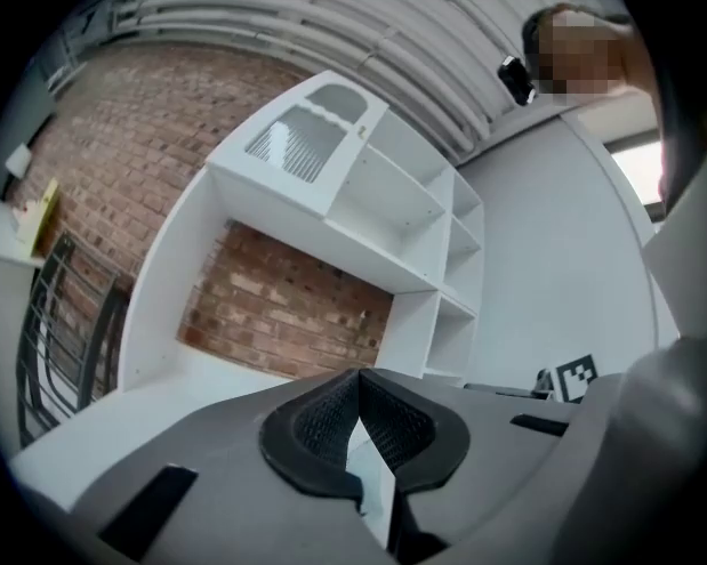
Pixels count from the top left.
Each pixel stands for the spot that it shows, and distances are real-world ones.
- Now find how far the point at x=454, y=135 is from the point at x=390, y=236. Reply in plain English.
- Somewhere around 103.6cm.
- Tell me how far it is between the point at x=307, y=389 and the point at x=379, y=340. Reply in plain English.
- Best guess: 73.9cm.
- Please compute the straight-line distance between the point at x=430, y=177 and the point at x=427, y=136. Reply in plain English.
- The distance is about 69.9cm.
- Distance of the point at x=427, y=136 from camera < 43cm? Yes or no?
- No
- From where this photo was taken, how far away is the point at x=454, y=135? Reply in plain English.
- Approximately 91.5cm.
- Which sits in front relative to the camera, the point at x=307, y=389 or the point at x=390, y=236? Reply in plain English.
- It's the point at x=307, y=389.
- The point at x=430, y=177 and the point at x=498, y=341: which of them is farther from the lens? Reply in plain English.
- That would be the point at x=430, y=177.
- So how far away from us is the point at x=379, y=340 in this picture? Reply in plain English.
- About 76.3cm from the camera.
